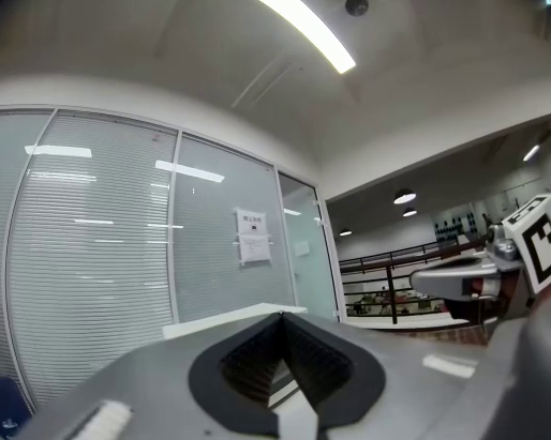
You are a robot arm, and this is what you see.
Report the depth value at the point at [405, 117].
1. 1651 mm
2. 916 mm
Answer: 1
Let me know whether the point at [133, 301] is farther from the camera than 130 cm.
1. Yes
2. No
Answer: 2
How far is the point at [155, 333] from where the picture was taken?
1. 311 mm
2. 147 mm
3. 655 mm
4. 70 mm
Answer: 3
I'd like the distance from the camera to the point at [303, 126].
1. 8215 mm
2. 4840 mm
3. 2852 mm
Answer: 3
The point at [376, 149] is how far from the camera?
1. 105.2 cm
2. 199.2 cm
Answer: 2
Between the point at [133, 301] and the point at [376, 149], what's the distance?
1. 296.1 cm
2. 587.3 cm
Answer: 1
